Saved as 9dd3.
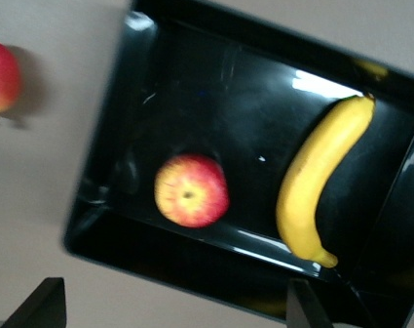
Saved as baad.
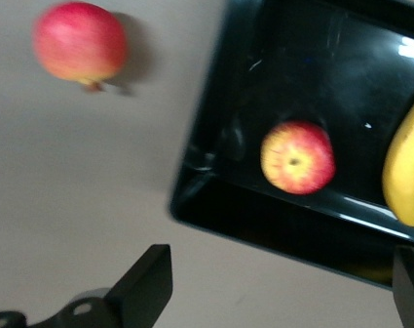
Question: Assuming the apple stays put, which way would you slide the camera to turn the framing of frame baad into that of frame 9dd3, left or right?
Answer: right

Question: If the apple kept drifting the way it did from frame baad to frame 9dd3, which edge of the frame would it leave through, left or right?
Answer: left

